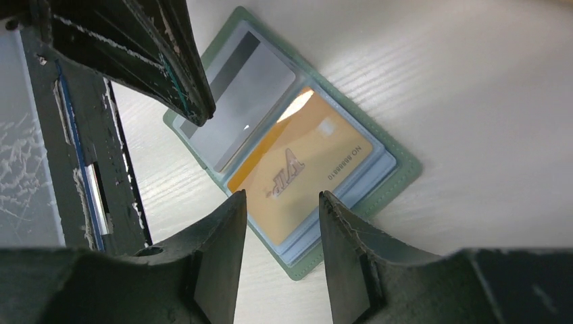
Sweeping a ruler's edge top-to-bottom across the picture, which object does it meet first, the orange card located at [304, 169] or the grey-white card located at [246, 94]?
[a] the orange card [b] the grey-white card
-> [b] the grey-white card
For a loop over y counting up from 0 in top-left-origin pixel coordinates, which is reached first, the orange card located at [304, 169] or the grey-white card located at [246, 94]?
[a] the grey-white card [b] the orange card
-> [a] the grey-white card
